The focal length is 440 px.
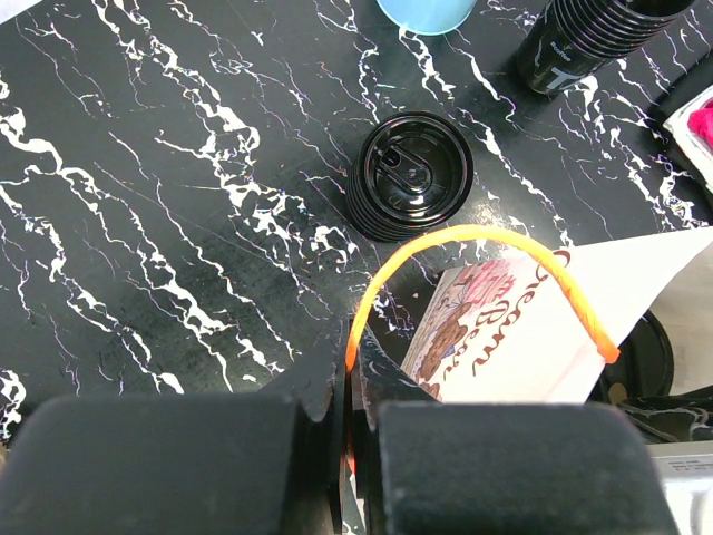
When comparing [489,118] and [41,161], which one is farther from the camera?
[489,118]

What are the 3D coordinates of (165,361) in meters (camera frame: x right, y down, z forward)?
(-0.165, 0.077, 0.371)

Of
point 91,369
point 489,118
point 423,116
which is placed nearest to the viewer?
point 423,116

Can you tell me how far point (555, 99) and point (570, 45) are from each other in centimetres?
9.2

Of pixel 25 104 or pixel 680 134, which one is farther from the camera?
pixel 680 134

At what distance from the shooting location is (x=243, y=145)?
39.5cm

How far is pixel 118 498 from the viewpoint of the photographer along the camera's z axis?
2.9cm

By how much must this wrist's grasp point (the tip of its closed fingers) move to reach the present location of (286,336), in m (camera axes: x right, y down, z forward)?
(-0.061, 0.038, 0.237)

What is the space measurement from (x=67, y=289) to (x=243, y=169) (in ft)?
0.59

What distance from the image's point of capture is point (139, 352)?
0.37 metres

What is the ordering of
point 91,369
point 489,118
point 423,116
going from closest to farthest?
point 423,116
point 91,369
point 489,118

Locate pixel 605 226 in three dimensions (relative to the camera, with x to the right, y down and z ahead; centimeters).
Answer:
(25.1, -4.5, 43.8)

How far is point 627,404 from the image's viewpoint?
236 millimetres

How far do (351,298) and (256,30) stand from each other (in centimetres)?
26.6

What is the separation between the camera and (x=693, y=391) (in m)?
0.22

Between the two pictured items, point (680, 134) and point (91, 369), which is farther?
point (680, 134)

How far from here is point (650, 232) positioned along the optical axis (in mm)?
444

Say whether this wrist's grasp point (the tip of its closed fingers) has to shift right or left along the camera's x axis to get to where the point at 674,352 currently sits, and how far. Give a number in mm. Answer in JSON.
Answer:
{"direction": "right", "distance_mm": 173}

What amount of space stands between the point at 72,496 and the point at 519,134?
1.538 feet

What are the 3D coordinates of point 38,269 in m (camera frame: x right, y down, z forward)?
(-0.270, -0.002, 0.363)

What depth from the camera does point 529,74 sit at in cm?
41.6

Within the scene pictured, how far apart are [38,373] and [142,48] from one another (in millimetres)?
297

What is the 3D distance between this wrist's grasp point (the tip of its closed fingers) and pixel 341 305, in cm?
24.7

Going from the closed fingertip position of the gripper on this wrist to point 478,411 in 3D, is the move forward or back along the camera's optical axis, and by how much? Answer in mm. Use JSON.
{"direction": "back", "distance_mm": 113}

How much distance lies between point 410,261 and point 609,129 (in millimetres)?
257

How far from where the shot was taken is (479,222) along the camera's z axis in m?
0.42

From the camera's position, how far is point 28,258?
1.190 feet
